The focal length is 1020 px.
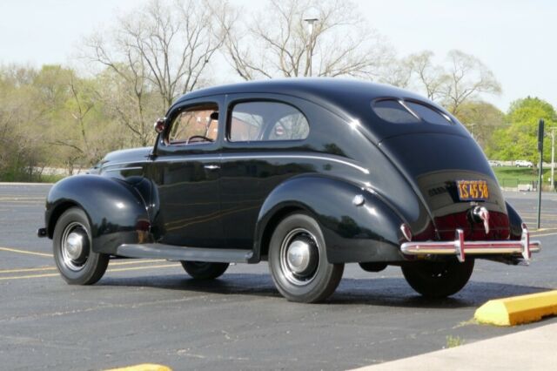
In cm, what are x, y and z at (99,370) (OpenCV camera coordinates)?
(-100, 104, 572)

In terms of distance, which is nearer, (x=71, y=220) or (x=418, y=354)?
(x=418, y=354)

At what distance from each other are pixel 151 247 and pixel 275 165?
5.41 ft

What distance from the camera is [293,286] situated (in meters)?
8.83

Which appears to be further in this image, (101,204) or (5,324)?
(101,204)

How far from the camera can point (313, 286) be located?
342 inches

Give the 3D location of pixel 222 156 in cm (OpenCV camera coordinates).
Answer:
(-54, -28, 974)

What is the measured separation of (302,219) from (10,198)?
31213mm

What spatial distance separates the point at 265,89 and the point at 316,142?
928mm

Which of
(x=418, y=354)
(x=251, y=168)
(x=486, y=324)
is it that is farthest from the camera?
(x=251, y=168)

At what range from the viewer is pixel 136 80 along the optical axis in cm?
7819

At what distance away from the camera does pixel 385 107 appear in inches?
365

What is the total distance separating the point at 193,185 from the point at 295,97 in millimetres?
1380

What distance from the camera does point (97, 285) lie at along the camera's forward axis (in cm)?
1062

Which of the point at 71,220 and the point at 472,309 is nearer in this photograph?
the point at 472,309

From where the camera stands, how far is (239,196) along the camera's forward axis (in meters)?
9.51

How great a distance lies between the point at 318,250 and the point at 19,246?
9135 millimetres

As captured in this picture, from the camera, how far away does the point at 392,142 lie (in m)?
8.77

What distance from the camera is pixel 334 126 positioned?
9008mm

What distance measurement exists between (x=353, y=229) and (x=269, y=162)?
1.23 m

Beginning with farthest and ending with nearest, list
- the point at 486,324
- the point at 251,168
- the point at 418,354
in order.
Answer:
the point at 251,168, the point at 486,324, the point at 418,354

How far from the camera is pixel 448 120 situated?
961cm

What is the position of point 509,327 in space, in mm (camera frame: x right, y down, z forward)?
(1703, 1042, 7508)
